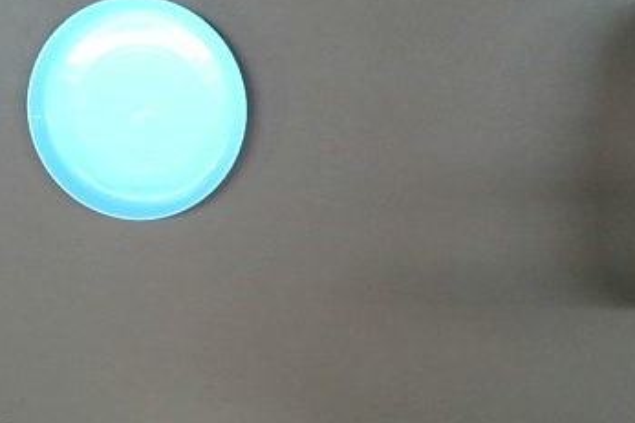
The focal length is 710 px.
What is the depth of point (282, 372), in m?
0.635
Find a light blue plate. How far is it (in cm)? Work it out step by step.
Location: (138, 90)
Opposite edges: (28, 108), (246, 108)
Apparent span = 246 - 28 = 218 px
Actual span ≈ 18.3 cm
Distance = focal length * actual span / apparent span = 710 * 18.3 / 218 = 59.6 cm
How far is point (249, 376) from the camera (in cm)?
63.7
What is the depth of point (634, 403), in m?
0.621
